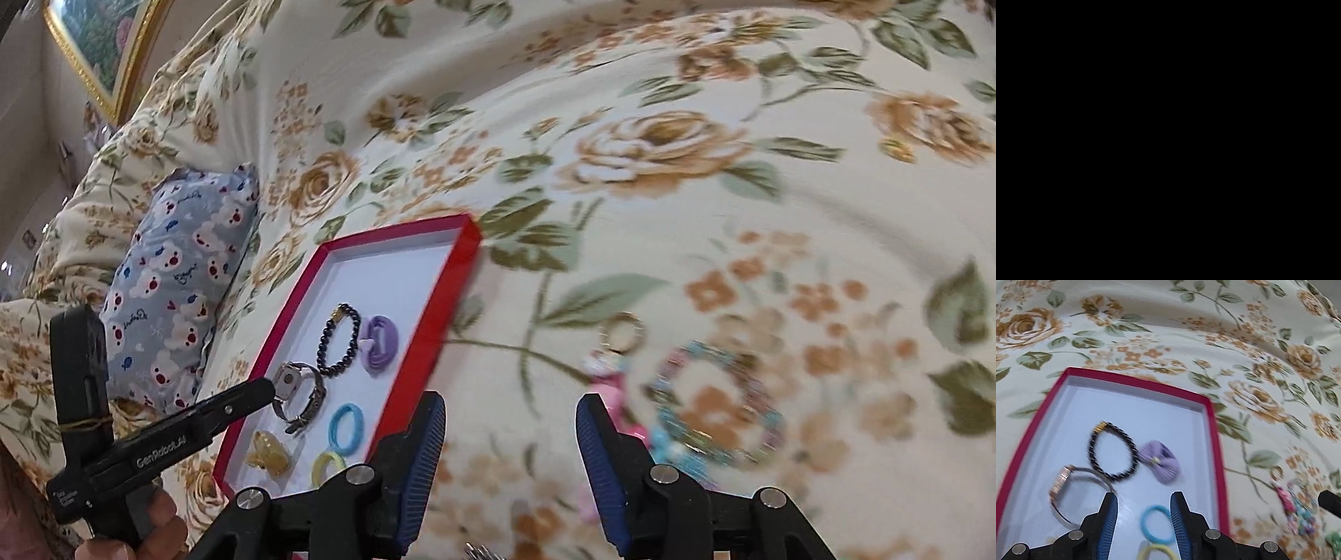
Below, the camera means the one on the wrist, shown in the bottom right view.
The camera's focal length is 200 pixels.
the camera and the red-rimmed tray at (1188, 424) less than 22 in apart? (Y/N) Y.
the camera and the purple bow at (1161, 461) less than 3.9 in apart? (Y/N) N.
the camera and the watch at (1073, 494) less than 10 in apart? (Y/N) Y.
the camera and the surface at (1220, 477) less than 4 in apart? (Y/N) N.
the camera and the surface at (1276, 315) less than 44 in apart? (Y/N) Y.
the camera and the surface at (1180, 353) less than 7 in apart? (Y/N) N.
